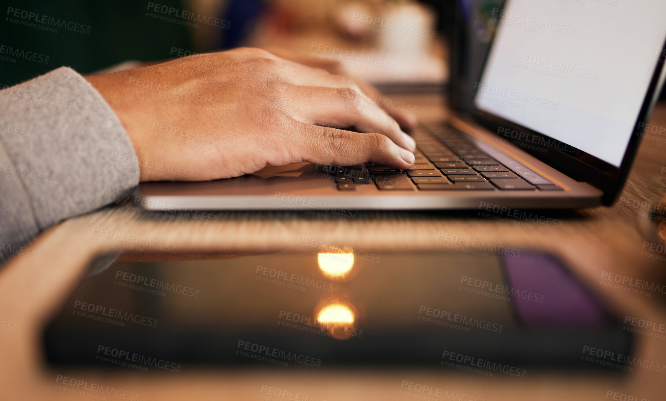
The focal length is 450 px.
Prompt: Estimate the distance between the camera and the laptop keyboard at (445, 168). Measure in centimeters.
Response: 21.3 cm

Prompt: How far is the spot at (620, 303) from where the picture was taken? Measure in centimeters.
Response: 13.6 cm

Prompt: Work out how far the spot at (74, 181) is from the camera's viewpoint. Measure in centimeters.
Response: 17.7 cm

